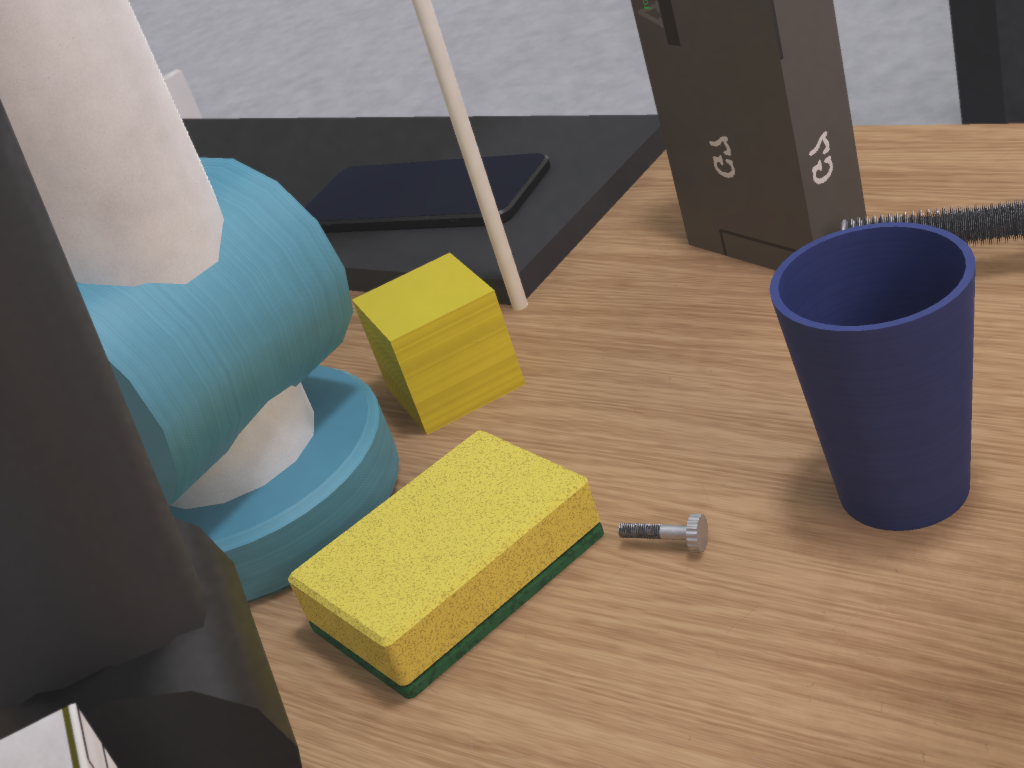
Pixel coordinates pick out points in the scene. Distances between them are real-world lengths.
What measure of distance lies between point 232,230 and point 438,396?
5.19 inches

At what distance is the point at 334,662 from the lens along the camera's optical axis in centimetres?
51.9

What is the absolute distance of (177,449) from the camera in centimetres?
51.2

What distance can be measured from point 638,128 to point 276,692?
0.55m

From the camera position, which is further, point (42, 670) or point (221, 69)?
point (221, 69)

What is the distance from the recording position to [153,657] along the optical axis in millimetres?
301

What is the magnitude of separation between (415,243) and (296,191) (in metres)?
0.15

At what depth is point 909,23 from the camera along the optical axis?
10.003 feet

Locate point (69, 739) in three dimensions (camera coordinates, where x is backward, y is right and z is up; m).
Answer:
(-0.253, -0.082, -0.066)

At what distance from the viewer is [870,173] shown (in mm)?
715

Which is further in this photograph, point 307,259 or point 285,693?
point 307,259

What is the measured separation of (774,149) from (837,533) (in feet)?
0.65

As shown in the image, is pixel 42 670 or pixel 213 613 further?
pixel 213 613

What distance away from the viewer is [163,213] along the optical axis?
0.51m

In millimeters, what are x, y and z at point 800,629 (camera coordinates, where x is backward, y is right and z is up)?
(-467, 99, -84)

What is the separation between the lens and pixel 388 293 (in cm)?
63.9

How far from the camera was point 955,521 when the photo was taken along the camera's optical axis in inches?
19.24
